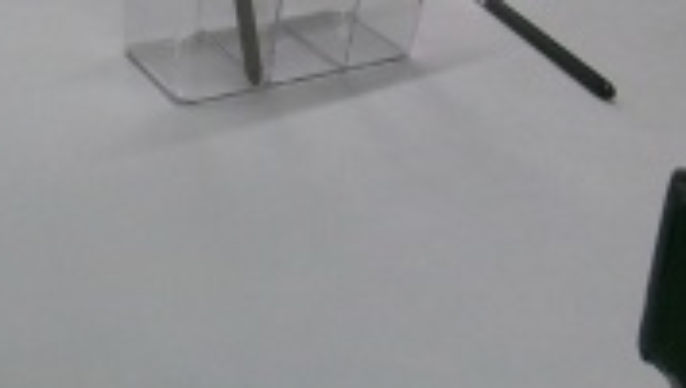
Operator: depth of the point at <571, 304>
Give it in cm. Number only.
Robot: 28.2
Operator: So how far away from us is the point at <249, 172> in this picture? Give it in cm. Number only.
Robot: 30.9
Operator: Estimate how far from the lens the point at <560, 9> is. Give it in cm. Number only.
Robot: 48.7
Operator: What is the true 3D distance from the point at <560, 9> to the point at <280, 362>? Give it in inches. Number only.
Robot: 12.6
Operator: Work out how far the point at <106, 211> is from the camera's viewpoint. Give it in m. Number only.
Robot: 0.276
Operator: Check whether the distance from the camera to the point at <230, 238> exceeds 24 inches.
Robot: no
